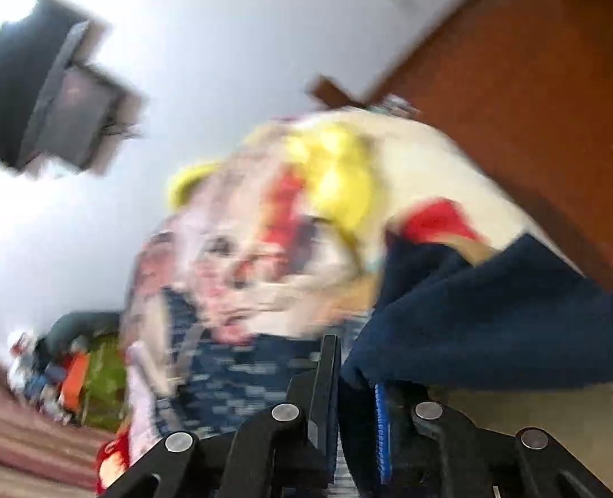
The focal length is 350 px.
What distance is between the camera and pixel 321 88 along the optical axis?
0.806 meters

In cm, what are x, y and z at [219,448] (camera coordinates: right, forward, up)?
(-2.1, 6.9, -4.5)

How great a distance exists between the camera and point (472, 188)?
356 mm

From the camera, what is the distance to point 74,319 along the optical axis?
1.559m

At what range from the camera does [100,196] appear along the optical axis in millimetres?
1419

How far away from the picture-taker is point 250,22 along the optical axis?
118.9 cm

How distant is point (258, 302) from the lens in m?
0.400

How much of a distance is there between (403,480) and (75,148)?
159.8 centimetres

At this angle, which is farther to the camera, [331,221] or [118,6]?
[118,6]

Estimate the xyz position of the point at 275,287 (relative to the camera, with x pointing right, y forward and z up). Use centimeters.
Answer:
(-3.7, 40.5, -4.4)

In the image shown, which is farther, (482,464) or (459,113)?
(459,113)

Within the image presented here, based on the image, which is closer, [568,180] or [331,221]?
[331,221]

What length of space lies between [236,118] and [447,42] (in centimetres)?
104.0

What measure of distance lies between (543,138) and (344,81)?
3.075 feet

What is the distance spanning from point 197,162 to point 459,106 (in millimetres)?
1119

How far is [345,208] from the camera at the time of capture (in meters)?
0.402

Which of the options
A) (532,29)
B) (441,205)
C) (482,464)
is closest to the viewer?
(482,464)

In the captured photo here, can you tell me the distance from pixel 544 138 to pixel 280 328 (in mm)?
922

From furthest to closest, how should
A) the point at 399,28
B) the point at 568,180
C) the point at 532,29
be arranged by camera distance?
the point at 399,28 > the point at 532,29 > the point at 568,180

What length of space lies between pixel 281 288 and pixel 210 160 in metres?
1.252

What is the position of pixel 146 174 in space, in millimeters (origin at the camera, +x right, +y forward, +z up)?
(-735, 1438, 332)

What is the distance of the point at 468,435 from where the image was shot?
0.061m

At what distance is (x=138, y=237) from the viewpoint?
1.588 m
